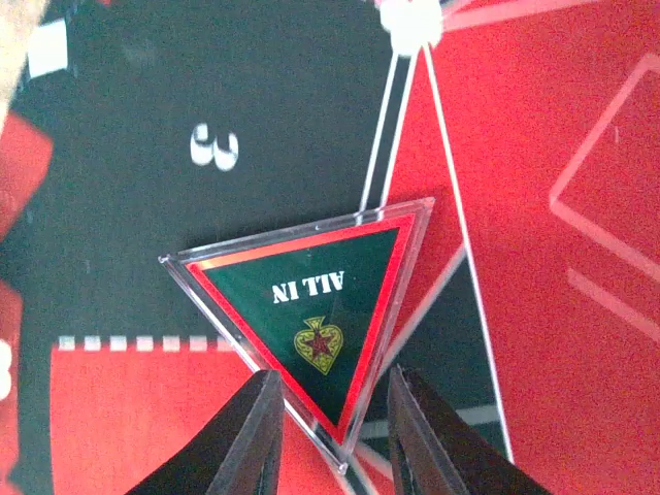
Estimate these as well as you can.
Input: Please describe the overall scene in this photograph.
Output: A clear-edged triangular piece marked "ALL IN" lies on a red and dark surface patterned with white lines. Two dark gripper fingers extend into view from the bottom edge. Blurred red objects are partly visible along the left side.
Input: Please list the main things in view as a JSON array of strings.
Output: ["triangular ALL IN piece", "red and dark surface with white lines", "dark gripper fingers", "blurred red objects at the left edge"]
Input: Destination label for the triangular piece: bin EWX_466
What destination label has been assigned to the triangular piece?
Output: Bin EWX_466
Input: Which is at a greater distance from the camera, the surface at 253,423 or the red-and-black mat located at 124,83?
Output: red-and-black mat located at 124,83
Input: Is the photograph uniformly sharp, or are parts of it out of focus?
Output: The image is soft overall, and the areas towards its edges are noticeably blurred.
